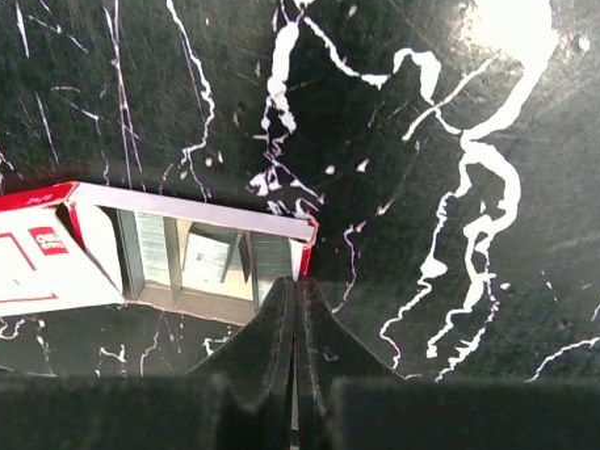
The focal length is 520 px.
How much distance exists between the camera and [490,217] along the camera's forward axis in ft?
0.44

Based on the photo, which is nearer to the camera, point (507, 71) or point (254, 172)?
point (507, 71)

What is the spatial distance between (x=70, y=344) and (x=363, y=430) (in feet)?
0.63

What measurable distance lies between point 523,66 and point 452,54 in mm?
15

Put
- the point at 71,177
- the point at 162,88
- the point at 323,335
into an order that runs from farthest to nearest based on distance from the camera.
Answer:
1. the point at 71,177
2. the point at 162,88
3. the point at 323,335

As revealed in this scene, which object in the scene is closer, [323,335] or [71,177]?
[323,335]

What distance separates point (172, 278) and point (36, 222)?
0.136 feet

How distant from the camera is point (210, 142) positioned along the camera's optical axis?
0.430 feet

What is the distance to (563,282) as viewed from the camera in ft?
0.47

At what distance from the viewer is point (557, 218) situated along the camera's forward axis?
0.13 metres

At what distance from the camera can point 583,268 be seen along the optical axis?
0.14 meters

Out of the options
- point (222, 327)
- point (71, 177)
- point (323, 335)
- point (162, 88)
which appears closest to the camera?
point (323, 335)

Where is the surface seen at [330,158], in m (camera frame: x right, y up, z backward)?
(0.008, 0.017, -0.129)

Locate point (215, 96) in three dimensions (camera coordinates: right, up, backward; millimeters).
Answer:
(-20, 31, -123)

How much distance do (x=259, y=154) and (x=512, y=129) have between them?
2.40 inches

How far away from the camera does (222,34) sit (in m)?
0.11

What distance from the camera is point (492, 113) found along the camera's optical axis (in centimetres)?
11.6

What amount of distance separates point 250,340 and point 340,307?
7.1 cm

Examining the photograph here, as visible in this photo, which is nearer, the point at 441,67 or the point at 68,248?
the point at 441,67

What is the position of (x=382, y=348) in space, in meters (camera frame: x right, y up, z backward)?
(0.028, -0.041, -0.173)

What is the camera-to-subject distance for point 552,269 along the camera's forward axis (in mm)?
142

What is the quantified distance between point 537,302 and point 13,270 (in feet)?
0.52

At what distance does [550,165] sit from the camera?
122 millimetres
